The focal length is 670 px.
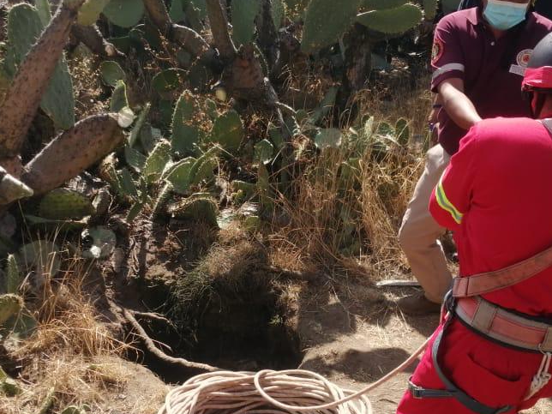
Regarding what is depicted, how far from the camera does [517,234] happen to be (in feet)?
5.64

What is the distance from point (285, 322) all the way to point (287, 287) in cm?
22

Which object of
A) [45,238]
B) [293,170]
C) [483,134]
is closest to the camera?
[483,134]

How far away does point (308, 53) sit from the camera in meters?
4.81

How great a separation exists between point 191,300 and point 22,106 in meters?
1.55

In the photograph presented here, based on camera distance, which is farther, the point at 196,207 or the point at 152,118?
the point at 152,118

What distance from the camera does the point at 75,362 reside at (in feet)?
9.62

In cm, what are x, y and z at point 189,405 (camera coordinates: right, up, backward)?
(-35, -81, -268)

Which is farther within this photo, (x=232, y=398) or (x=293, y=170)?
(x=293, y=170)

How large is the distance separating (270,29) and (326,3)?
0.72 metres

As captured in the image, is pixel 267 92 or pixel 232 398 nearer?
pixel 232 398

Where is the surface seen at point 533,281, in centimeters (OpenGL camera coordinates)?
(67, -20, -176)

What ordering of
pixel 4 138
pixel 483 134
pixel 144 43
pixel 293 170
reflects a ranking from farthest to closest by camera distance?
1. pixel 144 43
2. pixel 293 170
3. pixel 4 138
4. pixel 483 134

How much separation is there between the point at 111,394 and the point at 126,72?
316cm

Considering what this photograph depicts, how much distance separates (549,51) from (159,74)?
3.56 m

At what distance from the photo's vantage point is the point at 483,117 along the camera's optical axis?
291cm

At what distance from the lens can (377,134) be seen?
444cm

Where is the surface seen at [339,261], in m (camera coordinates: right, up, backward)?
(0.38, -0.33, -4.03)

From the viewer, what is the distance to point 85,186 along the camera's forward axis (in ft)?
12.9

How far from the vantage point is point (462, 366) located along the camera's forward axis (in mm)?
1866

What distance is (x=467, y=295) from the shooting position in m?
1.85

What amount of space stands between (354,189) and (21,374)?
2262 mm

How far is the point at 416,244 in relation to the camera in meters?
3.34
